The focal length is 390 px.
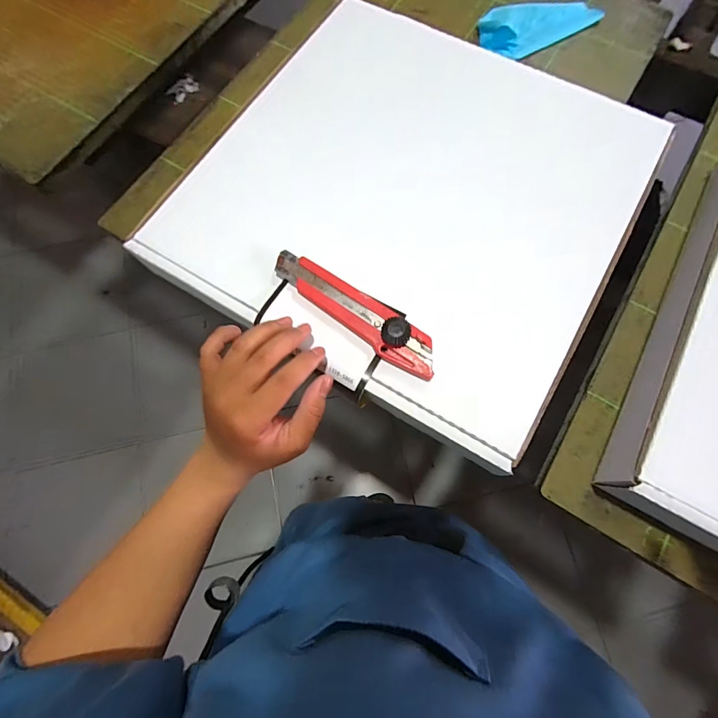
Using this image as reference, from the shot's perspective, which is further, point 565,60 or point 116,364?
point 116,364

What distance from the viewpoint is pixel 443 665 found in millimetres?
192

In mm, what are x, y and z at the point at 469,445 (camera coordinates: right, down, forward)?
(79, 61, 280)

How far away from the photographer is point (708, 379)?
0.713 metres

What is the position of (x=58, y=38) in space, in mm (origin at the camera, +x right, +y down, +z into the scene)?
(-388, -413, 505)

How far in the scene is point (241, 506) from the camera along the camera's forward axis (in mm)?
1171

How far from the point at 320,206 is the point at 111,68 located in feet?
1.033

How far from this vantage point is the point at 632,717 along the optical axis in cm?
20.4

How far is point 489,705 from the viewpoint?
0.578 feet

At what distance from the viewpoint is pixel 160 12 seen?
1.667ft

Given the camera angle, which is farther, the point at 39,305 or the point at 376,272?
the point at 39,305

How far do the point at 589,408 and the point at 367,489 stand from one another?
3.248ft

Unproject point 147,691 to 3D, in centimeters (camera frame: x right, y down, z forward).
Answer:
(-11.0, 17.2, 20.3)

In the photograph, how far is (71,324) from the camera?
163.7 centimetres

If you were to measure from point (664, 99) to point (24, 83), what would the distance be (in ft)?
2.932

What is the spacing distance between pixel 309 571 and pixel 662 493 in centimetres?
26.5

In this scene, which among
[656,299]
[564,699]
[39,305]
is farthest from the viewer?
[39,305]

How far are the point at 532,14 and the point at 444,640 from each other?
662 millimetres

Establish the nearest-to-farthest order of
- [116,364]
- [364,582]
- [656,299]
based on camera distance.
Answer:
1. [364,582]
2. [656,299]
3. [116,364]

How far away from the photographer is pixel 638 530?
0.310 meters

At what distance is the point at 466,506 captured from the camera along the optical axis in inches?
47.43

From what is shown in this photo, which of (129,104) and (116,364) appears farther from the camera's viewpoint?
(116,364)

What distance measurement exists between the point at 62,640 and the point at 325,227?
43.1 centimetres
